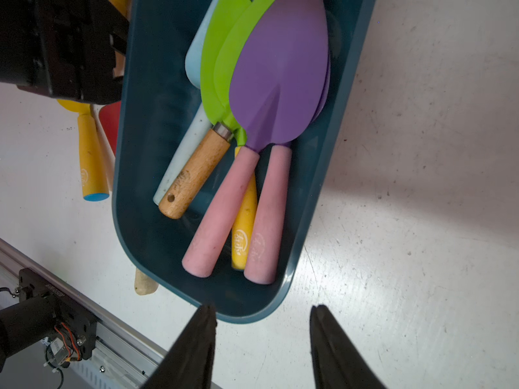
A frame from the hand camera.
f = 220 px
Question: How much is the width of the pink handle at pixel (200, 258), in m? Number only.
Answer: 0.022

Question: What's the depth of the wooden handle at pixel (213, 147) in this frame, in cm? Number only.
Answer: 18.6

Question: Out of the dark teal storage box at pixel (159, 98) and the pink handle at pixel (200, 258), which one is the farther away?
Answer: dark teal storage box

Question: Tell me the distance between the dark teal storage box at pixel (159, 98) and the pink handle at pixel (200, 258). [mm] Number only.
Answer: 136

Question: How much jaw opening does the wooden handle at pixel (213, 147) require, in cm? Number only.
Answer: 2.1

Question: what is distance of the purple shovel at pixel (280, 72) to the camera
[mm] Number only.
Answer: 158

